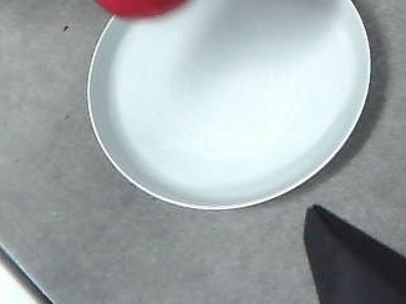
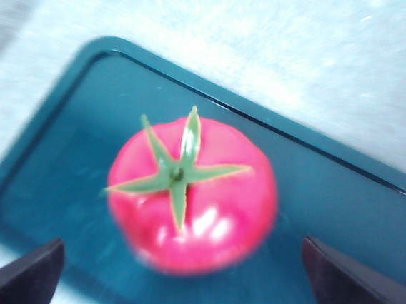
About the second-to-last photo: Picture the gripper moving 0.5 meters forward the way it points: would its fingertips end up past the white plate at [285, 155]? Yes.
